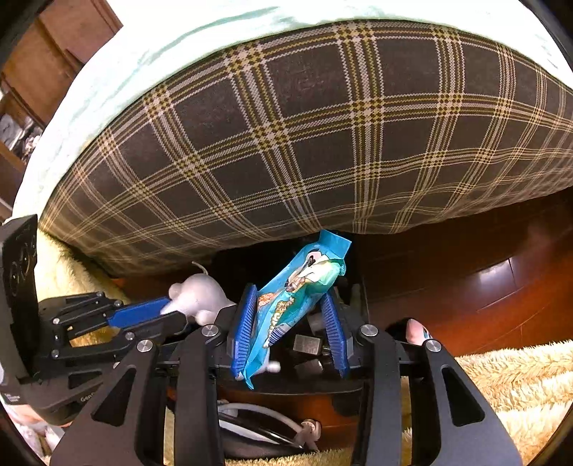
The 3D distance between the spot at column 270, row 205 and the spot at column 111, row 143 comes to 9.5 cm.
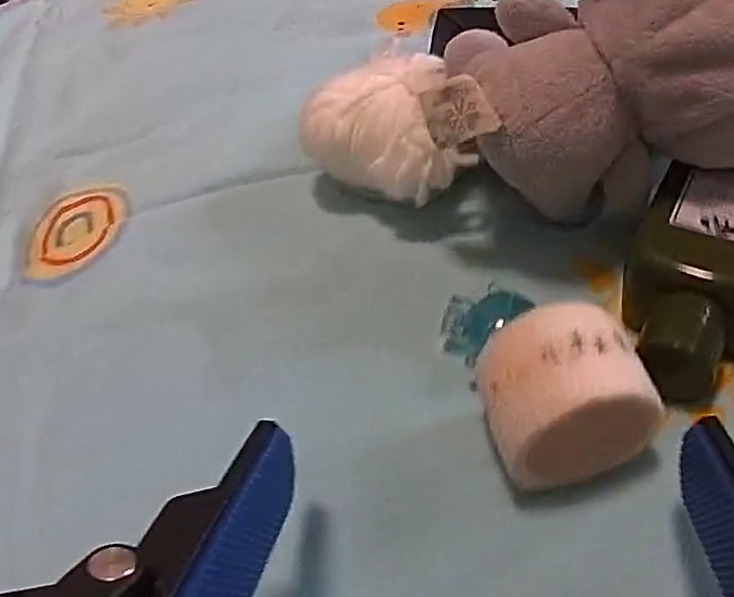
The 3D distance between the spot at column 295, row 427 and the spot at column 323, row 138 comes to 8.5 cm.
